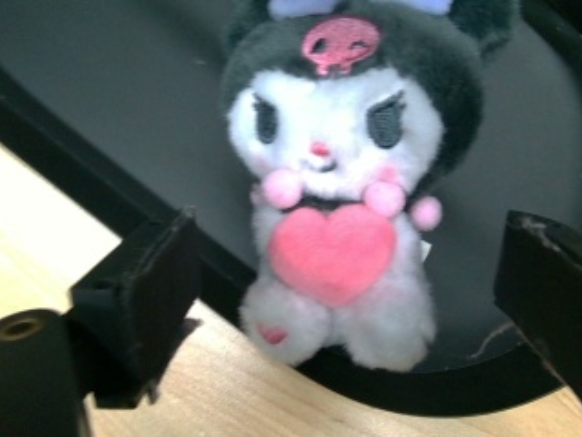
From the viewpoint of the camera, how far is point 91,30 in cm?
14.9

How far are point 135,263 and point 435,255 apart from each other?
108 mm

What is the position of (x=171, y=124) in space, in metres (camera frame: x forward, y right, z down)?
(0.148, -0.044, -0.035)

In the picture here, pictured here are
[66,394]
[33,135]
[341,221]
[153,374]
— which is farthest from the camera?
[33,135]

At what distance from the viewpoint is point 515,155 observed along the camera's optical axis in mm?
140

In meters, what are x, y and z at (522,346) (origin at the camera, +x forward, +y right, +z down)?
(0.140, 0.085, 0.047)

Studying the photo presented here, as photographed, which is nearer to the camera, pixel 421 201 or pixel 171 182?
pixel 421 201

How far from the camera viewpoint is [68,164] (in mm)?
142

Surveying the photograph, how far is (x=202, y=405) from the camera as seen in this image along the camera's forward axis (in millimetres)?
152

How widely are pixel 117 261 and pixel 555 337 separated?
0.084 meters

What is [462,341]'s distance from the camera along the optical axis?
144 mm

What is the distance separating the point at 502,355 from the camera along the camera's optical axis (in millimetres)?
141

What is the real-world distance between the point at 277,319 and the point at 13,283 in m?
0.116

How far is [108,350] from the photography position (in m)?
0.068

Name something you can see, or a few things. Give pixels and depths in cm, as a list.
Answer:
- small plush toy (335, 199): 10.1 cm
- black oval tray (66, 82): 15.1 cm

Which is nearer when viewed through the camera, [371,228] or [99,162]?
[371,228]

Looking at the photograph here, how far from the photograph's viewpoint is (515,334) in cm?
14.2

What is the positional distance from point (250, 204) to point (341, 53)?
0.225ft
